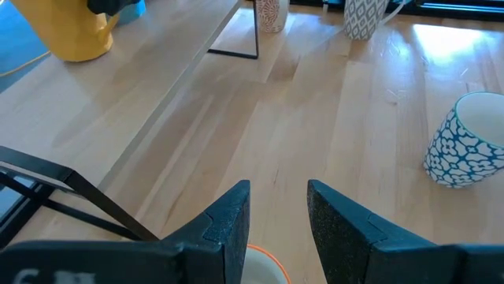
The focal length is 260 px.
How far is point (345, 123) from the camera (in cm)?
42.1
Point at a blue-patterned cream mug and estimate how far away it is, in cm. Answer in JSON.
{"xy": [465, 155], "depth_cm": 28.4}
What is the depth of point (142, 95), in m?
0.273
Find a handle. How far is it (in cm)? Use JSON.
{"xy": [383, 20], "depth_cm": 53.6}
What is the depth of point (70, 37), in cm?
28.4
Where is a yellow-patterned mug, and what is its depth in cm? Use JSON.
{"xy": [72, 30], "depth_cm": 28.0}
